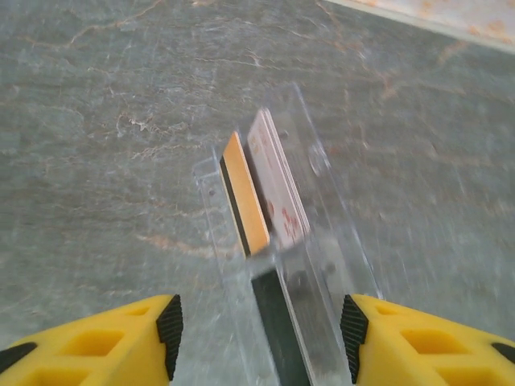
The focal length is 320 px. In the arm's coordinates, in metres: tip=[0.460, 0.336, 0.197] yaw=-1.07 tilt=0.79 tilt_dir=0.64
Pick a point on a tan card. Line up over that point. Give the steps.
Tan card: pixel (245, 193)
Spot straight below the gripper: (286, 302)
Error right in the picture ≈ -0.028 m
Error up in the picture ≈ 0.074 m
Picture right, in the arm's axes = (cos(yaw), sin(yaw)) = (cos(-1.07), sin(-1.07)) = (0.480, -0.877)
Picture up, in the arm's axes = (-sin(yaw), cos(yaw)) = (0.877, 0.480)
Move = error right * picture right + error up * picture up = -0.028 * (0.480, -0.877) + 0.074 * (0.877, 0.480) = (0.051, 0.060) m
Target = tip + move = (0.460, 0.336) + (0.051, 0.060) = (0.511, 0.396) m
Length of the move = sqrt(0.051^2 + 0.060^2) = 0.079 m
Lined up already (within 0.02 m)? 0.079 >= 0.02, so no
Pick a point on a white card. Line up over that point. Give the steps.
White card: pixel (278, 173)
Spot straight below the gripper: (286, 302)
Error right in the picture ≈ -0.003 m
Error up in the picture ≈ 0.077 m
Picture right, in the arm's axes = (cos(yaw), sin(yaw)) = (cos(-1.07), sin(-1.07)) = (0.480, -0.877)
Picture up, in the arm's axes = (-sin(yaw), cos(yaw)) = (0.877, 0.480)
Move = error right * picture right + error up * picture up = -0.003 * (0.480, -0.877) + 0.077 * (0.877, 0.480) = (0.066, 0.040) m
Target = tip + move = (0.460, 0.336) + (0.066, 0.040) = (0.526, 0.376) m
Length of the move = sqrt(0.066^2 + 0.040^2) = 0.077 m
Lined up already (within 0.02 m)? 0.077 >= 0.02, so no
